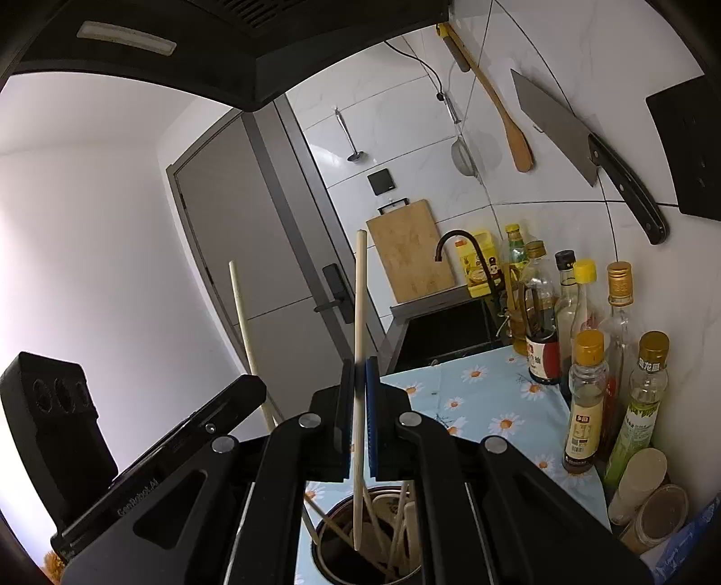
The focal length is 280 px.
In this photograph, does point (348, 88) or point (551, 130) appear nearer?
point (551, 130)

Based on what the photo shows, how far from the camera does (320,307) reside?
4.132 ft

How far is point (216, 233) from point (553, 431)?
5.246ft

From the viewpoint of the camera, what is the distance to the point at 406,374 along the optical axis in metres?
0.685

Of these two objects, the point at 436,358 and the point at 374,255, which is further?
the point at 374,255

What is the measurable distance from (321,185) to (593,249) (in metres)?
1.049

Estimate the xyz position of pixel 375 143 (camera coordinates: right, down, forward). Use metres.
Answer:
(0.072, -0.621, 0.981)

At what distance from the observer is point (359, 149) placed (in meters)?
1.009

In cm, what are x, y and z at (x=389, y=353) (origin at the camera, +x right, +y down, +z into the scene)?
(10.1, 17.4, 86.1)

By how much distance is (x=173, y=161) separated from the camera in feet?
4.179

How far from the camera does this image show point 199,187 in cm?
129.1

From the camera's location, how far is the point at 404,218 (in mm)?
1037

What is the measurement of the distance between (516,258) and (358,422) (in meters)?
0.500

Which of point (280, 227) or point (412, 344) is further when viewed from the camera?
point (280, 227)

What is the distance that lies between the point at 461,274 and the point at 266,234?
35.83 inches

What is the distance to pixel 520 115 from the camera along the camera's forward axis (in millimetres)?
327

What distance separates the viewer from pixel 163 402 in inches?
41.75
